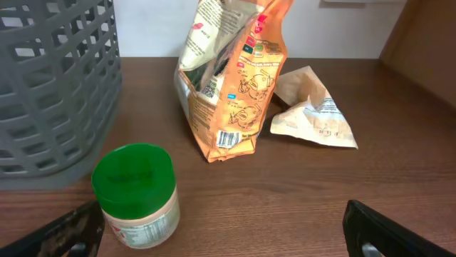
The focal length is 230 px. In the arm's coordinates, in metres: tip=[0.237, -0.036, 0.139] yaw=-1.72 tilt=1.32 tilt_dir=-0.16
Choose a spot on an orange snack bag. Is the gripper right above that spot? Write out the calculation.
Orange snack bag: at (231, 79)
Spot straight below the gripper: below the image
Gap right in the image ≈ 0.006 m
Gap up in the image ≈ 0.187 m
Image right, in the arm's axes = (cos(yaw), sin(yaw)) = (cos(-1.72), sin(-1.72)) = (-0.149, -0.989)
Image up, in the arm's axes = (-sin(yaw), cos(yaw)) = (0.989, -0.149)
Move = gap right × image right + gap up × image up = 0.006 × (-0.149, -0.989) + 0.187 × (0.989, -0.149) = (0.184, -0.034) m
New position = tip + move = (0.237, -0.036) + (0.184, -0.034) = (0.421, -0.070) m
Length of the move = √(0.184² + (-0.034)²) = 0.187 m
Lined up (within 0.02 m)? 0.187 ≥ 0.02, so no
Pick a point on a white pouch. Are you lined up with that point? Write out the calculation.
White pouch: at (313, 118)
Spot straight below the gripper: below the image
Gap right in the image ≈ 0.129 m
Gap up in the image ≈ 0.216 m
Image right, in the arm's axes = (cos(yaw), sin(yaw)) = (cos(-1.72), sin(-1.72)) = (-0.149, -0.989)
Image up, in the arm's axes = (-sin(yaw), cos(yaw)) = (0.989, -0.149)
Move = gap right × image right + gap up × image up = 0.129 × (-0.149, -0.989) + 0.216 × (0.989, -0.149) = (0.194, -0.160) m
New position = tip + move = (0.237, -0.036) + (0.194, -0.160) = (0.431, -0.196) m
Length of the move = √(0.194² + (-0.160)²) = 0.251 m
Lined up (within 0.02 m)? 0.251 ≥ 0.02, so no
